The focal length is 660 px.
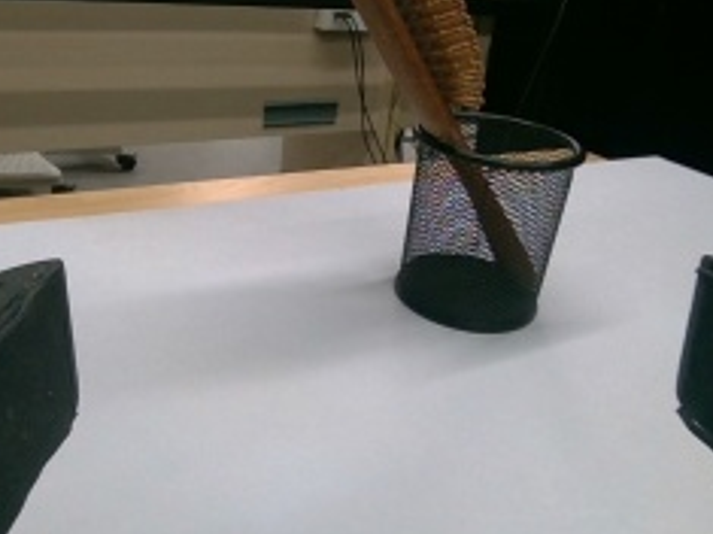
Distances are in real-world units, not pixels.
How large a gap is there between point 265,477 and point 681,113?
1.555 meters

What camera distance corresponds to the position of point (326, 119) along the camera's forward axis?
1.704 metres

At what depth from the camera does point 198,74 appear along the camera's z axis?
147.0cm

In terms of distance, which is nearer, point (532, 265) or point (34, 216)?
point (532, 265)

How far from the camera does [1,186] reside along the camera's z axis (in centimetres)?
178.0

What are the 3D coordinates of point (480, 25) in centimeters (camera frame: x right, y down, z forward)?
(33.5, -65.5, 179.1)

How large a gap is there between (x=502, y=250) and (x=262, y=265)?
0.142m

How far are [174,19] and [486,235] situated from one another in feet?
4.111

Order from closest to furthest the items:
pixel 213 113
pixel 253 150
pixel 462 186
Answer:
pixel 462 186
pixel 213 113
pixel 253 150

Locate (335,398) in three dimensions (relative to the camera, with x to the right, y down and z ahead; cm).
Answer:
(-1.0, 5.8, 29.2)

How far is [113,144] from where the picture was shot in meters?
1.451

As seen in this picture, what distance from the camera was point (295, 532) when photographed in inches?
8.81

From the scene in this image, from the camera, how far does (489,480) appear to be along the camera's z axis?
260mm

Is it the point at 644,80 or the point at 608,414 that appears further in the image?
the point at 644,80

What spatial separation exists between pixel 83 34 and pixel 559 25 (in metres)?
1.036

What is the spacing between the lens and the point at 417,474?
257 millimetres

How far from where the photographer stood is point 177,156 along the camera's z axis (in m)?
2.302

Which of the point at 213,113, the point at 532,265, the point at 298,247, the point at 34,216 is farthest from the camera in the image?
the point at 213,113

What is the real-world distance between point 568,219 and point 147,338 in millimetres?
356

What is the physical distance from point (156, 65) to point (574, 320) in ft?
4.142

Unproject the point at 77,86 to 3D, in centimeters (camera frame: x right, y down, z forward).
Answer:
(-59.7, -38.6, 134.6)

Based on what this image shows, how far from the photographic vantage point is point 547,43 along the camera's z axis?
1.498 m

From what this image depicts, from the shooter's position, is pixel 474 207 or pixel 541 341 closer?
pixel 474 207
